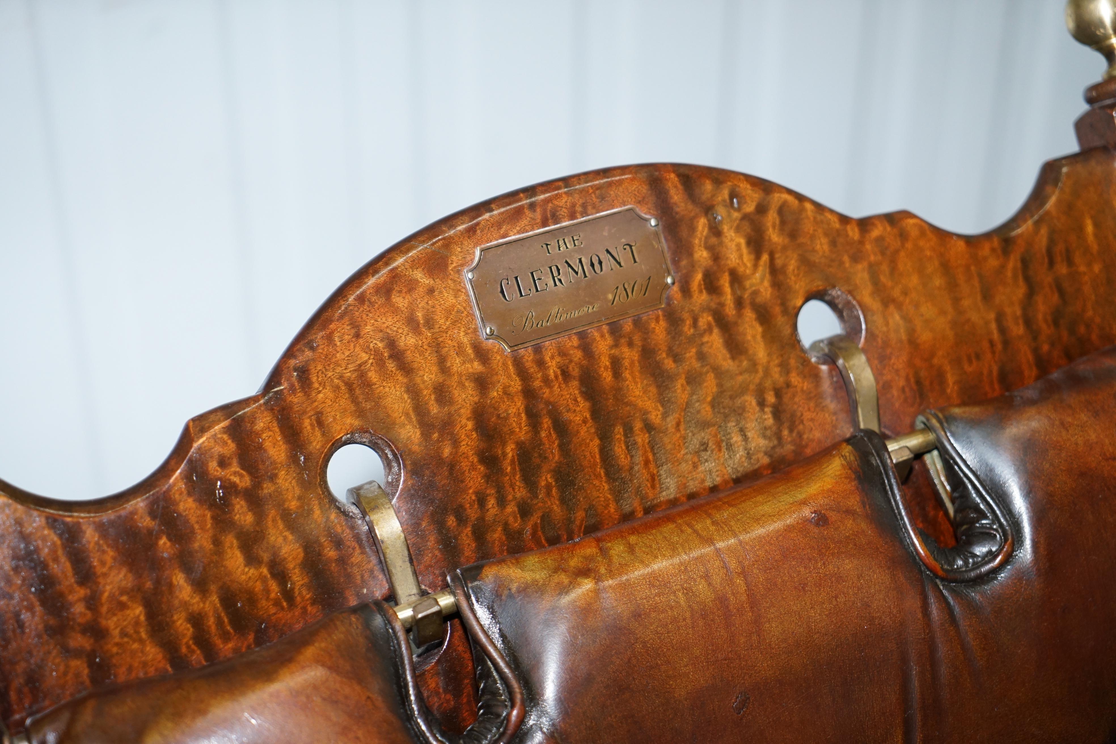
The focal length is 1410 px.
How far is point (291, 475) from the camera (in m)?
0.64
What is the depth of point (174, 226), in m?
0.84
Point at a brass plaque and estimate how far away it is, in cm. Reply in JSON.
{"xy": [568, 278], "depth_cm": 67.9}
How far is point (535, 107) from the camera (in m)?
0.93
